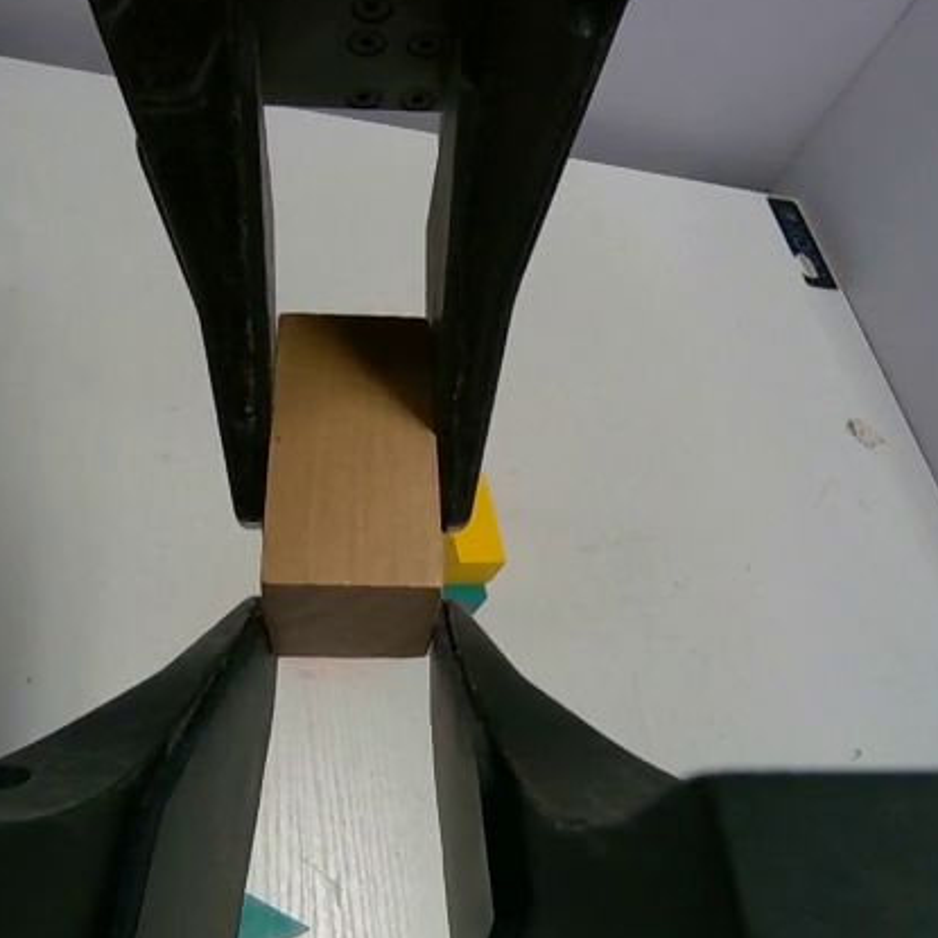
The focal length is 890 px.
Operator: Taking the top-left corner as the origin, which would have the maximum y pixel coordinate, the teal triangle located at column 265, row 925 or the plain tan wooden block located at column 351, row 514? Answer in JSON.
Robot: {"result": "the teal triangle"}
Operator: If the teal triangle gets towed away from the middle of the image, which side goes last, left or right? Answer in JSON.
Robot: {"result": "right"}
